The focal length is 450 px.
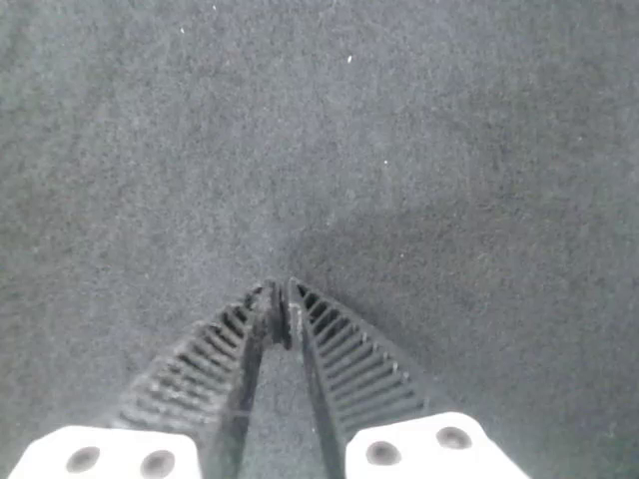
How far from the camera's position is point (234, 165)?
133 mm

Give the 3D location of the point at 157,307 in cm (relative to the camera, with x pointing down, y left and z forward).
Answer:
(2.2, 4.7, 13.5)

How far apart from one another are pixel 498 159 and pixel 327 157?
0.162 feet

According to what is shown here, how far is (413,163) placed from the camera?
13.2 centimetres

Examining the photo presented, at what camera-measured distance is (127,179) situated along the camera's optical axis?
13.3 centimetres

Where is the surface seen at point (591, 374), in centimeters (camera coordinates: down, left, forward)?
(4.2, -8.2, 13.4)

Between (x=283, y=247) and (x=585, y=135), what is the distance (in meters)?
0.093

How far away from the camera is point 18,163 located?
13.4cm

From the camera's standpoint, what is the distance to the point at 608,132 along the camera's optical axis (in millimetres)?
131

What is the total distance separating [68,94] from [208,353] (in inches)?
3.55

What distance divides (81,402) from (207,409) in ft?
0.250

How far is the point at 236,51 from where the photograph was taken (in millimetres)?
132

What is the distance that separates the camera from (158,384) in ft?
0.285

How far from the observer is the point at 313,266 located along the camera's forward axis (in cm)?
13.4

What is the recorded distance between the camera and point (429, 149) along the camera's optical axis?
132mm

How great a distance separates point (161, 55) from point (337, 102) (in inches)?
2.08

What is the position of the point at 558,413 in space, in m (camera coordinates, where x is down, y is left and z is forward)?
(0.054, -0.073, 0.135)

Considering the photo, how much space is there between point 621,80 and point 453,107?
0.049 m
